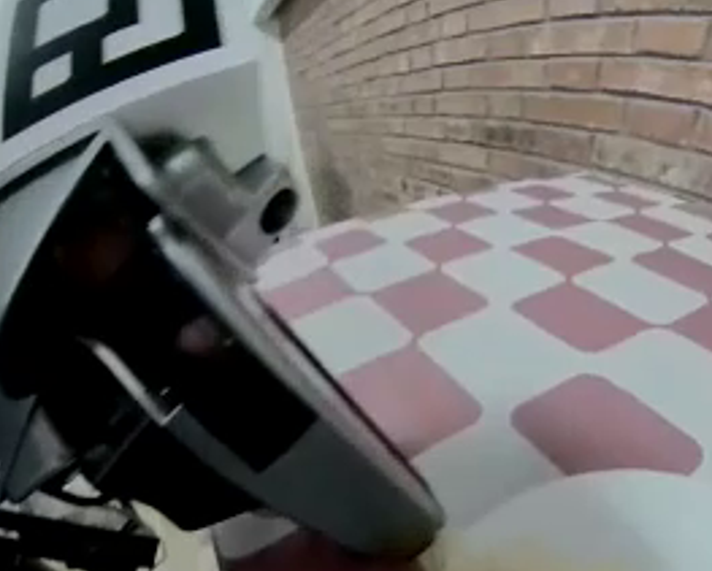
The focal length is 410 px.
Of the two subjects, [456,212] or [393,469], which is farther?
[456,212]

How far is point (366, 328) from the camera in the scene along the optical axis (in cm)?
29.9

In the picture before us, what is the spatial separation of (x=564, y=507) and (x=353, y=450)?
8.6cm

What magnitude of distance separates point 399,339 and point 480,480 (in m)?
0.132

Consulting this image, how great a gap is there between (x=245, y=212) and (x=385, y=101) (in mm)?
1400

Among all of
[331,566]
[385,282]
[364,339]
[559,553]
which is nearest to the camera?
[559,553]

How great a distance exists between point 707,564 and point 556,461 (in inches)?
3.08

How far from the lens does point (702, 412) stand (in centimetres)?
14.9

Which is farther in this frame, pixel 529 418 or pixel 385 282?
pixel 385 282

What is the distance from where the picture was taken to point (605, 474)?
12.4 cm

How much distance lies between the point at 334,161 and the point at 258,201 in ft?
6.812

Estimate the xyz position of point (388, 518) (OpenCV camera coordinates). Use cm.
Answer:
(0.6, 6.1, 9.9)

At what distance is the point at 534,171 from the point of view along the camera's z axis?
0.808 metres

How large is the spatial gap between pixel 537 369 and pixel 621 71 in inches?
23.31

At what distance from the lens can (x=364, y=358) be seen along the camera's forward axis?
265mm

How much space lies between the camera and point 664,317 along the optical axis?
231mm

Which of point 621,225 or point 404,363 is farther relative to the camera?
point 621,225

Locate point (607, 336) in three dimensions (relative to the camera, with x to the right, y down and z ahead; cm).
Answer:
(15.3, 2.3, 22.5)

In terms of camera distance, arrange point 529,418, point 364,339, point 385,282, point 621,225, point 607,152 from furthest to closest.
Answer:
point 607,152
point 621,225
point 385,282
point 364,339
point 529,418

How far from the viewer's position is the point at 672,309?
239 millimetres

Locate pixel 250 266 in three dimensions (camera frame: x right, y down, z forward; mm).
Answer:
(-39, -8, 167)

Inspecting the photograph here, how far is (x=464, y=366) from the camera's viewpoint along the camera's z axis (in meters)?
0.230

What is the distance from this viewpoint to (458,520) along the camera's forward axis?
0.138 metres
